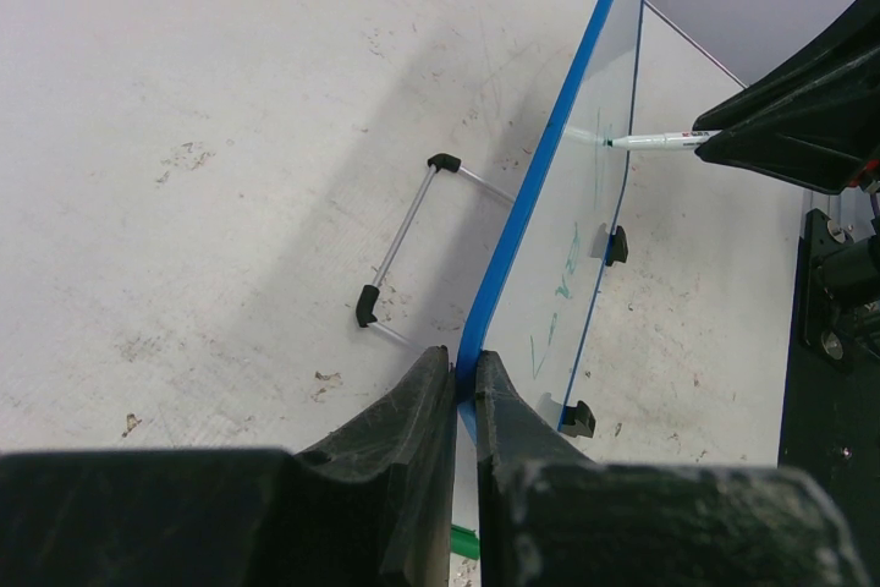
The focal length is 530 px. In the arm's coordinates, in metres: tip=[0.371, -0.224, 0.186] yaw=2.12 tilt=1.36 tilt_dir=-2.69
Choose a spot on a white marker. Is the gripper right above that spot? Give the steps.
White marker: pixel (670, 141)
Spot straight below the gripper: (338, 453)
Offset right in the picture ≈ 0.136 m
Offset up in the picture ≈ 0.162 m
Picture right, in the arm's axes = (cos(yaw), sin(yaw)) = (cos(2.12), sin(2.12)) = (-0.522, 0.853)
Picture up, in the arm's axes = (-sin(yaw), cos(yaw)) = (-0.853, -0.522)
Move = offset right · picture right + offset up · picture up = 0.136 · (-0.522, 0.853) + 0.162 · (-0.853, -0.522) = (-0.209, 0.031) m
New position = tip + move = (0.371, -0.224) + (-0.209, 0.031) = (0.162, -0.193) m
Distance to move = √((-0.209)² + 0.031²) = 0.211 m
Lined up (within 0.02 m)? 0.211 ≥ 0.02, so no
